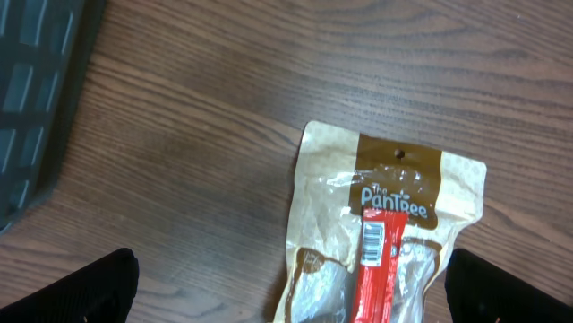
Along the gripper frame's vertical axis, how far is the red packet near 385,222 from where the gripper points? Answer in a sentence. The up/down move of the end effector in its own frame that lines it up with the red packet near 385,222 is 6.2 centimetres down.
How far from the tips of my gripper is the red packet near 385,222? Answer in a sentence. The straight-line distance between the gripper tips and the red packet near 385,222 is 13.9 centimetres.
